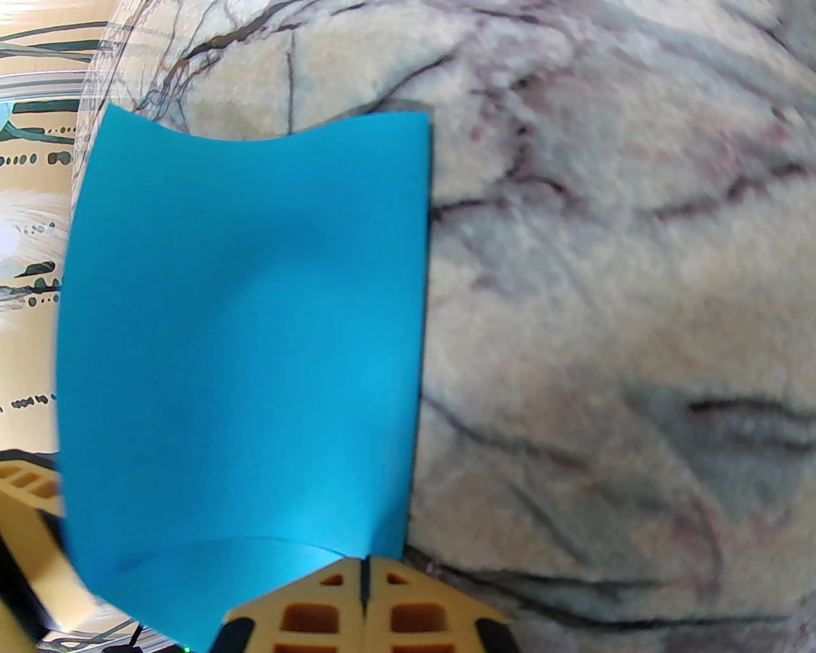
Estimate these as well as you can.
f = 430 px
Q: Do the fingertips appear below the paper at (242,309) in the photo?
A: yes
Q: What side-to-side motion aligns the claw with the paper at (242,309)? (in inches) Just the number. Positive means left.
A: 1.2
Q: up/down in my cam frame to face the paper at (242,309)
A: up
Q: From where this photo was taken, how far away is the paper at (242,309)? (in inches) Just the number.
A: 3.7
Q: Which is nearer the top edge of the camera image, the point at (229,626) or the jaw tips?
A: the jaw tips
